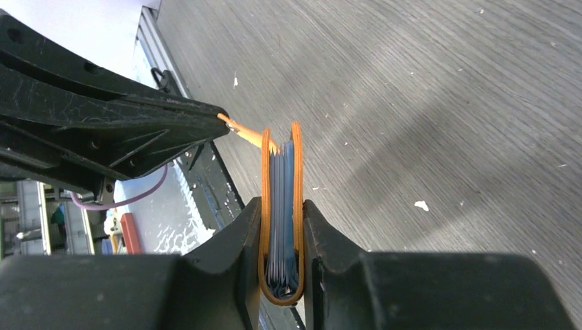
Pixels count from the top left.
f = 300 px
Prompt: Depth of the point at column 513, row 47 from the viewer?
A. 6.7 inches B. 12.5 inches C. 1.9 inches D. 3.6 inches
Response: A

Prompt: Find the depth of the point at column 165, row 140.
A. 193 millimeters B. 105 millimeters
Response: A

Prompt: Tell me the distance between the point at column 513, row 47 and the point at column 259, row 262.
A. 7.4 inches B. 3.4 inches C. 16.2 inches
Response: A

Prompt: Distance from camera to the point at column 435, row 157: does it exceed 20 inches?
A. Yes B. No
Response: B

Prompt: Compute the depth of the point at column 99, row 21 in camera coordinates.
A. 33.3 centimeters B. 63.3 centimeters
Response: B

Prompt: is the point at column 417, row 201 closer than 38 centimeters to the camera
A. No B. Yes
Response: B

